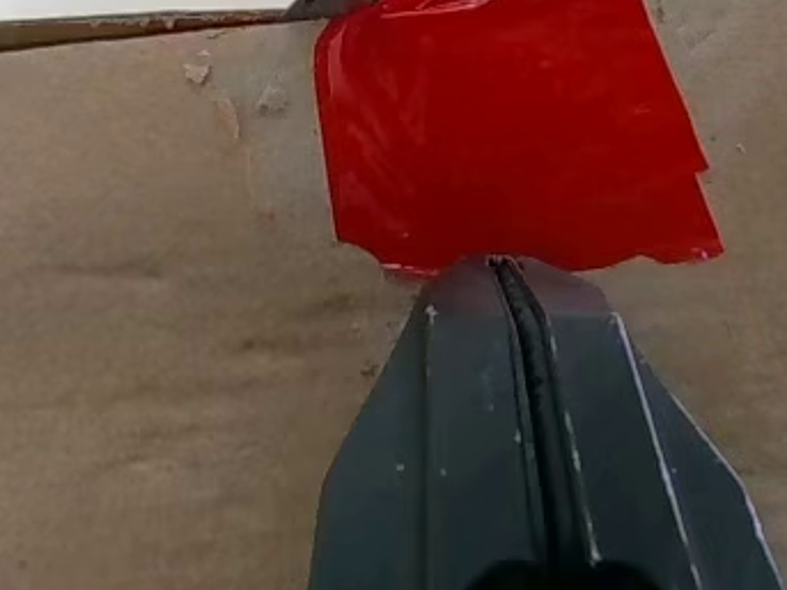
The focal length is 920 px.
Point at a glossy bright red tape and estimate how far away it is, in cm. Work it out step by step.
Position in the image: (508, 115)
Endpoints: (326, 157), (680, 95)
Size in the image = √((680 − 326)² + (157 − 95)²) = 359 px
Physical size ≈ 4.5 cm
Distance from the camera = focal length × physical size ÷ size in the image = 920 × 4.5 ÷ 359 = 11.5 cm
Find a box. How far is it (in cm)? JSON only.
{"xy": [129, 343], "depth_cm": 10.0}
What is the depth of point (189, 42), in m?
0.12
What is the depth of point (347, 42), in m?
0.12
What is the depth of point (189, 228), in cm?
10.7
